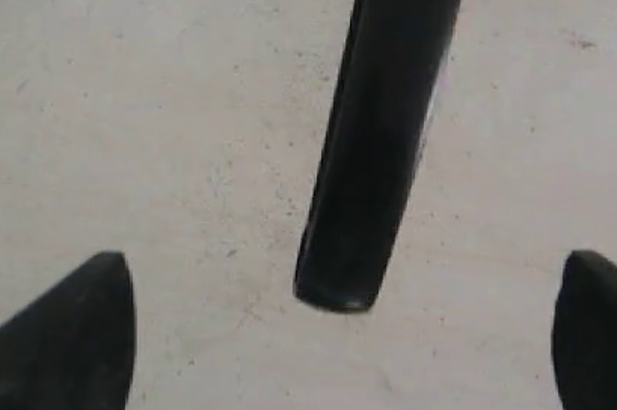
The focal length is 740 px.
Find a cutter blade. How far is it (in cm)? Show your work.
Location: (402, 45)
Endpoints: (350, 24), (447, 52)
Apparent span = sqrt((447 - 350)^2 + (52 - 24)^2) = 101 px
True span ≈ 1.3 cm
Depth = focal length * true span / apparent span = 740 * 1.3 / 101 = 9.5 cm
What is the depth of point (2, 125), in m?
0.212
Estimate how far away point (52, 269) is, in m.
0.218
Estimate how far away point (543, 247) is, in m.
0.225
